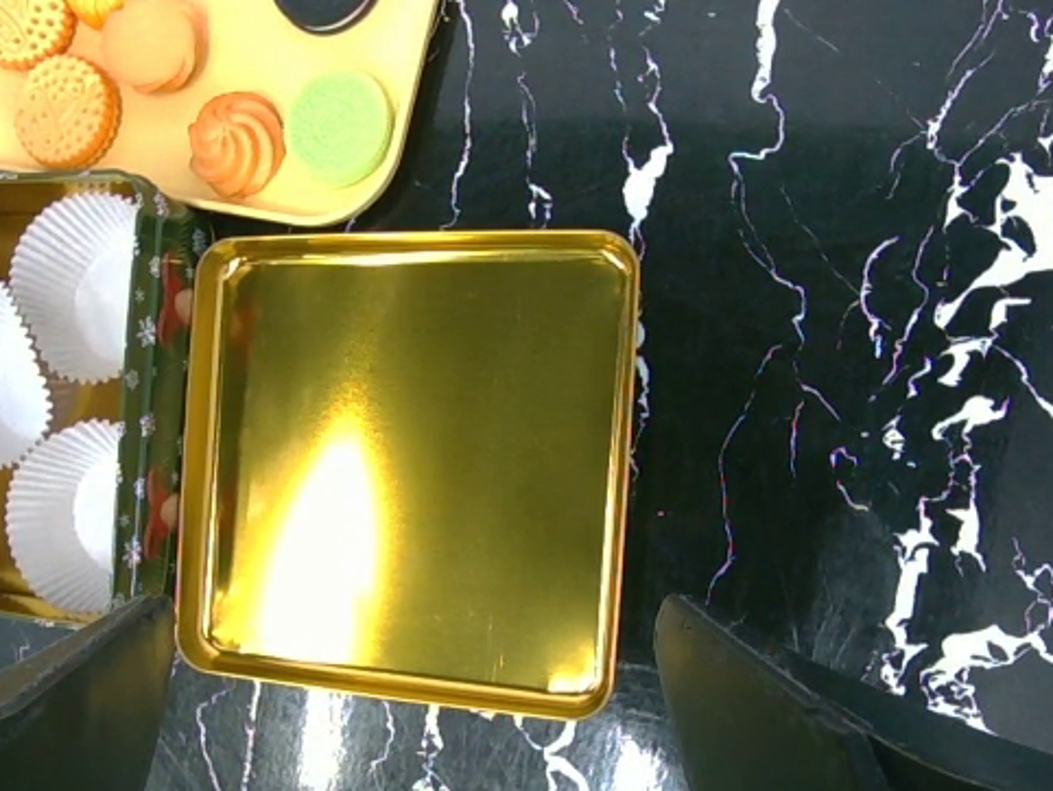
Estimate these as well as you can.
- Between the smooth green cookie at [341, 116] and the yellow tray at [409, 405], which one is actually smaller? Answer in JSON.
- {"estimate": "smooth green cookie"}
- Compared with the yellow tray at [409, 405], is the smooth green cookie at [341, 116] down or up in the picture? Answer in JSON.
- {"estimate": "up"}
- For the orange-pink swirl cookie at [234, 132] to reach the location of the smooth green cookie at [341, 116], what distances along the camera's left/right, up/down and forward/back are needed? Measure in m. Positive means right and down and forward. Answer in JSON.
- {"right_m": 0.043, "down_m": -0.003, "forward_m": -0.007}
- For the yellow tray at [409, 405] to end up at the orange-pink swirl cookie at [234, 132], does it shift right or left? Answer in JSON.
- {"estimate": "left"}
